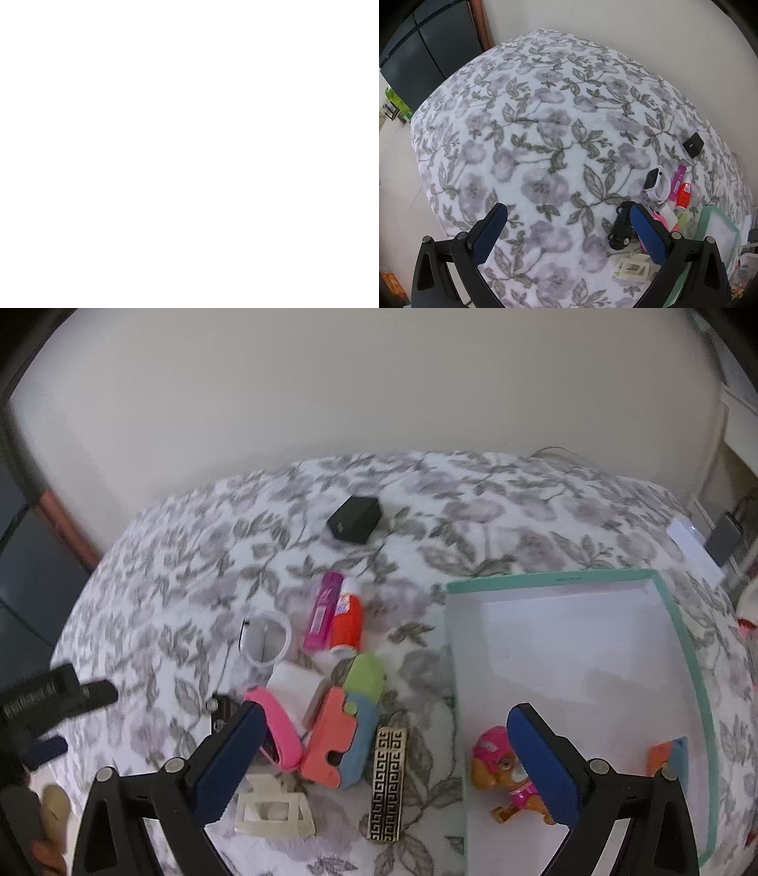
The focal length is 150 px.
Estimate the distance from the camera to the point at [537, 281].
~6.7 inches.
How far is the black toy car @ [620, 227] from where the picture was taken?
~7.6 inches.
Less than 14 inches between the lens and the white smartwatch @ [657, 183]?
Yes.
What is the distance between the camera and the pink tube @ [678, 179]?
~8.8 inches.
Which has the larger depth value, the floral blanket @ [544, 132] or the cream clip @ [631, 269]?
The floral blanket.
